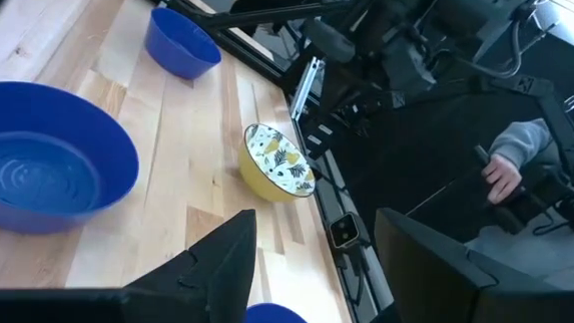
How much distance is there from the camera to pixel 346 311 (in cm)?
41.6

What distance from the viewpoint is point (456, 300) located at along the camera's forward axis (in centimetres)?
6.4

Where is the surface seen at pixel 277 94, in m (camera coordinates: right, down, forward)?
(-0.021, -0.155, 0.760)

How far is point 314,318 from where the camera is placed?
0.369 metres

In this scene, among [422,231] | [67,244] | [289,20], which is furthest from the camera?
[289,20]

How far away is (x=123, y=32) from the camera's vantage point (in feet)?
1.596

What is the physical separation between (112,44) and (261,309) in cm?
39.8

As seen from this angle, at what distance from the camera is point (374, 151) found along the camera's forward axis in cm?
261.6

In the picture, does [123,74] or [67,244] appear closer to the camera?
[67,244]

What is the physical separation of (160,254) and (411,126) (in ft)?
7.962

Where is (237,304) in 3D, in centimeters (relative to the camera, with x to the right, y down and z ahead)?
(-1.2, 3.6, 8.1)

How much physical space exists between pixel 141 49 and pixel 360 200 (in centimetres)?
229.0

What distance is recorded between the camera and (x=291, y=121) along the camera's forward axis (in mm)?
713

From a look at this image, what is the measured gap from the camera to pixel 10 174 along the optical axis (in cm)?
24.7

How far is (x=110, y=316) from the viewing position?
0.116ft

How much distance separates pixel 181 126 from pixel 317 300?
28.3 cm

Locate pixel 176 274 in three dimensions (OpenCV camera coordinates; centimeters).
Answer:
(-2.1, 2.2, 6.2)

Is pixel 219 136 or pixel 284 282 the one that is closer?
pixel 284 282

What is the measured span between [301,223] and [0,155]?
347mm

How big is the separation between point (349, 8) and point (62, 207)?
0.635 meters

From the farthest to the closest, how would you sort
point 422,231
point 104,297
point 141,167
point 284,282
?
point 284,282, point 141,167, point 422,231, point 104,297

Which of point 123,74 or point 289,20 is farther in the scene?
point 289,20

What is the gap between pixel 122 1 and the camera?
545mm
